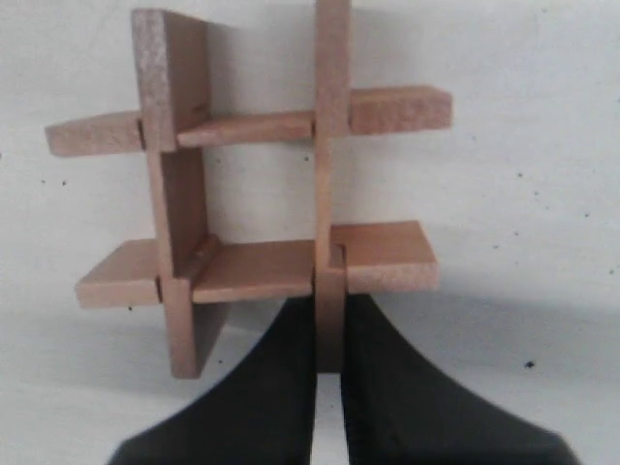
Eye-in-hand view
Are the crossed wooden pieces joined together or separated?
Joined

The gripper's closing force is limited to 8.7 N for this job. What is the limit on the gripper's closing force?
8.7 N

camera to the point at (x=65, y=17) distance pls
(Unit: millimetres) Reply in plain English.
I'd estimate 108mm.

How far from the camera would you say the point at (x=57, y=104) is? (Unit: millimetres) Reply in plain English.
That's 114mm.

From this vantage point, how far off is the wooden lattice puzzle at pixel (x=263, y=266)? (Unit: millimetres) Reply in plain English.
Approximately 106mm.

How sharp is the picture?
It is somewhat soft and slightly blurry.

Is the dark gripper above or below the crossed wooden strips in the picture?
Below

